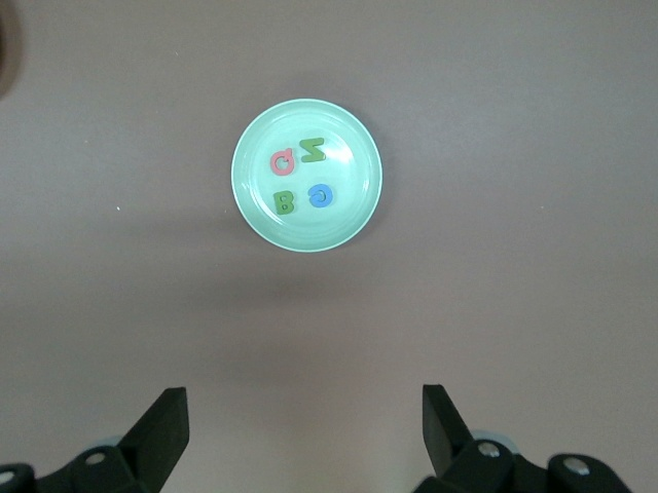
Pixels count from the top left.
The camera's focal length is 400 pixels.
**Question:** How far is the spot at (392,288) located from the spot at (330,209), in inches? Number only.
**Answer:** 5.6

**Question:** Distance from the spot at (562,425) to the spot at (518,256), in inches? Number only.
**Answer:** 10.6

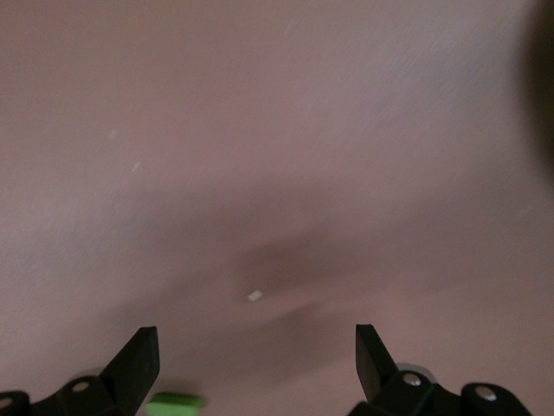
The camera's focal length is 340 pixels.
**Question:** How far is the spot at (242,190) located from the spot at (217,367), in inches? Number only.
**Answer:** 4.4

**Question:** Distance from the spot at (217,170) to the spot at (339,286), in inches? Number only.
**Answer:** 3.8

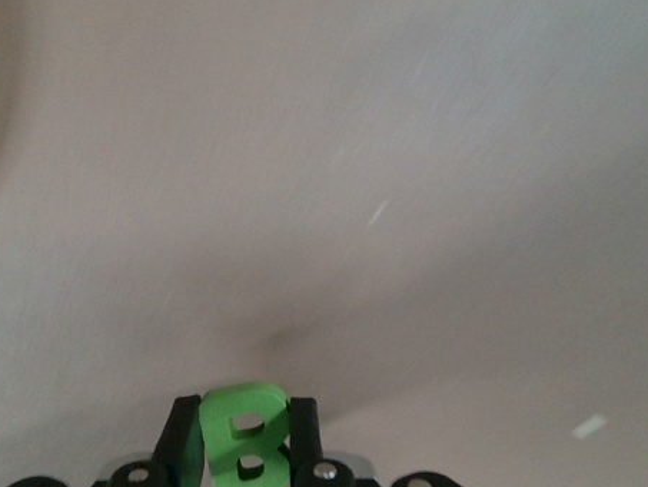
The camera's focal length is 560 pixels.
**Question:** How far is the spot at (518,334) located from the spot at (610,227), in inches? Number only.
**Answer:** 1.8

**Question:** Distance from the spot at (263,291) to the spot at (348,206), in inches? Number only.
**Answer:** 1.6

